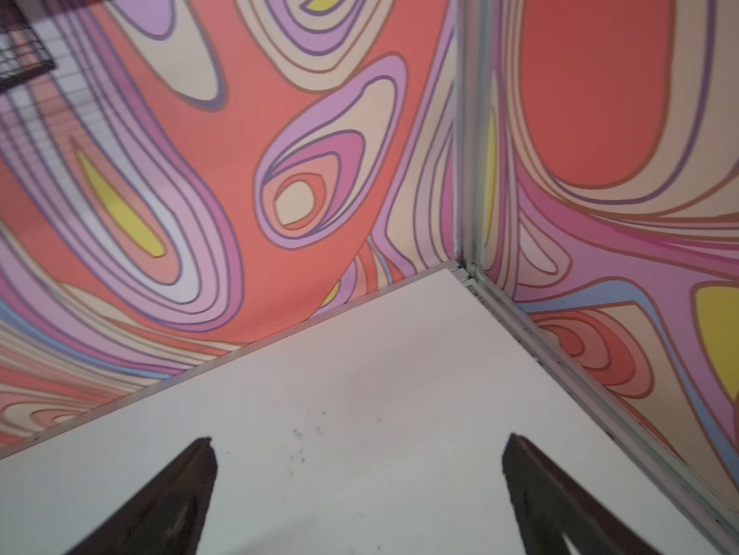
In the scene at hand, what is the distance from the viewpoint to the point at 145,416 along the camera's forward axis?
0.439 meters

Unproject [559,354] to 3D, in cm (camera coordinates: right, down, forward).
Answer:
(26.2, 10.0, 44.5)

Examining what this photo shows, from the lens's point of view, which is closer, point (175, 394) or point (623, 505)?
point (623, 505)

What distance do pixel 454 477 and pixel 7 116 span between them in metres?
0.562

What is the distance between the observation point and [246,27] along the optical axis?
320 millimetres

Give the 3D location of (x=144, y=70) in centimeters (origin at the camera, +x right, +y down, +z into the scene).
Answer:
(-23.4, -20.1, 30.9)

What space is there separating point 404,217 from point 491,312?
19.3cm

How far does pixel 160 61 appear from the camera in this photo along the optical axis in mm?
310

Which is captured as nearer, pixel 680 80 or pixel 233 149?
pixel 680 80

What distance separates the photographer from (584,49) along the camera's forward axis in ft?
0.926

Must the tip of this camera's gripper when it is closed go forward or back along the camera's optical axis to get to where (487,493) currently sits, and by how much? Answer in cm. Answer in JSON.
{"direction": "forward", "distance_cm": 21.3}

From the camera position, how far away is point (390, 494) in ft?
1.048

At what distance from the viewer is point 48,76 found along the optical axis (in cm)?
28.7

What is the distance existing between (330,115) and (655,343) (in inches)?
16.64

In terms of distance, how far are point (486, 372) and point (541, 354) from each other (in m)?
0.090

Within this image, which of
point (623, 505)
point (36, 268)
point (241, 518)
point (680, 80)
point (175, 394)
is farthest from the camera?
point (175, 394)

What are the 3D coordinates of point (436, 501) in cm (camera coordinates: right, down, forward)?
(6.5, 20.6, 30.9)

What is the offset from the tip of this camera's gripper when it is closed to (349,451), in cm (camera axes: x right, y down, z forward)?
(-1.9, 13.7, 26.3)

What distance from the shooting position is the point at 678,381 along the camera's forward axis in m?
0.310

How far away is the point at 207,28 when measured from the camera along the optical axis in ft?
1.017

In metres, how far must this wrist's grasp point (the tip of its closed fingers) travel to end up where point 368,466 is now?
0.287

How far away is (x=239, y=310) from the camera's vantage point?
49.0 centimetres

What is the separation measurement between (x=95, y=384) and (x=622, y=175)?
0.722m

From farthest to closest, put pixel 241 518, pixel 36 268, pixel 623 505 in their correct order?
pixel 36 268 → pixel 241 518 → pixel 623 505

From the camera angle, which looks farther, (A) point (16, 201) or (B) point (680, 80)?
(A) point (16, 201)

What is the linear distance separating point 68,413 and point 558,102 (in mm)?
783

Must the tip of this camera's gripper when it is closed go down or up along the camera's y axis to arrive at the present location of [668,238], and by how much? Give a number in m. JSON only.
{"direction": "up", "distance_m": 0.081}
